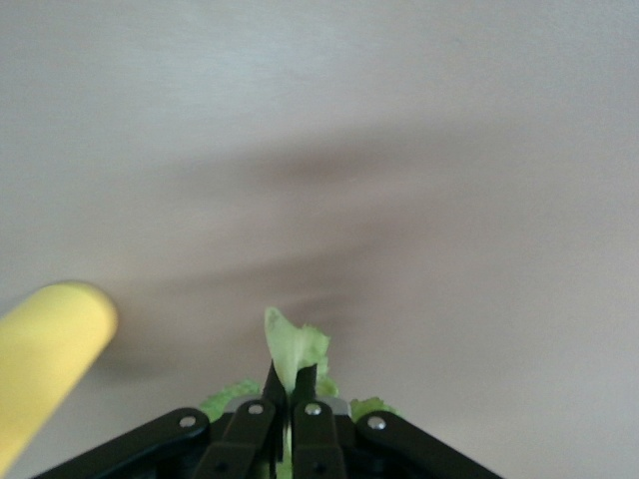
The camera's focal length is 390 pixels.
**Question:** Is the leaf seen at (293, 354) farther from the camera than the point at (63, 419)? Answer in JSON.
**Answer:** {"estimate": false}

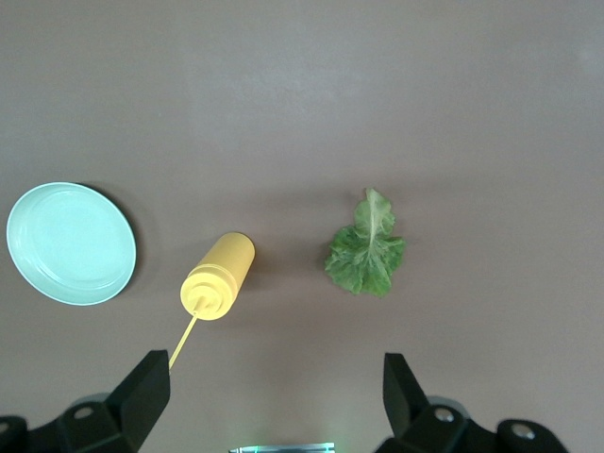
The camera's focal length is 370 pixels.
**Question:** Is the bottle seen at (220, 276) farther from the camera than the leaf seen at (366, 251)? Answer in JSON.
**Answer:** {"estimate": false}

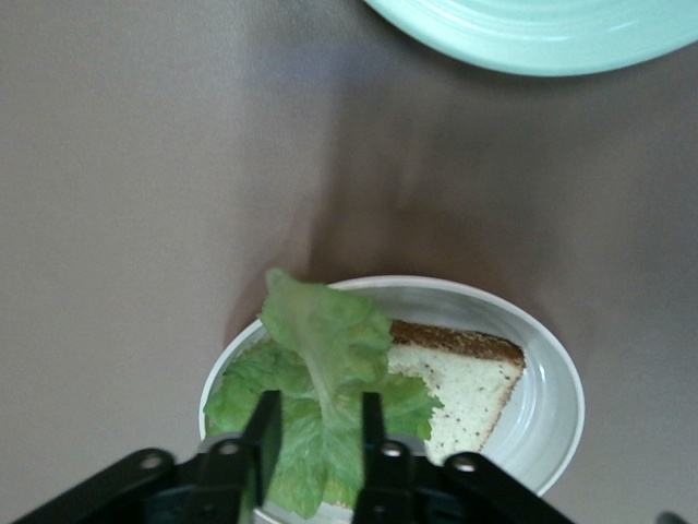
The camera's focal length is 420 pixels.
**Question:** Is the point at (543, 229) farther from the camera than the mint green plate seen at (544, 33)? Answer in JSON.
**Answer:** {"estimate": true}

